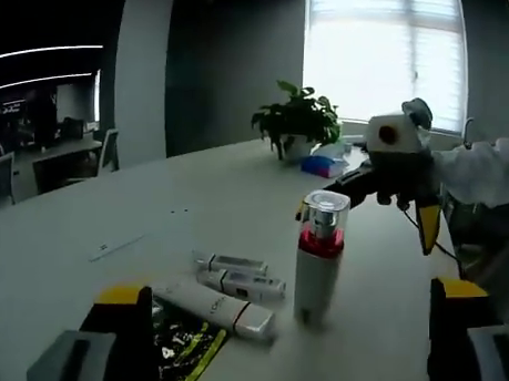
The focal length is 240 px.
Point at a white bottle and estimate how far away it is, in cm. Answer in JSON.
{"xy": [318, 264], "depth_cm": 20.1}
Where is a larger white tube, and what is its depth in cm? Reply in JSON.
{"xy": [217, 308], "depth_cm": 23.2}
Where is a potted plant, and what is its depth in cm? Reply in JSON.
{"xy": [297, 120], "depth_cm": 97.6}
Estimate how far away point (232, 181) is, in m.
0.770
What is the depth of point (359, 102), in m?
2.306
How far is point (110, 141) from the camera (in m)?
1.390
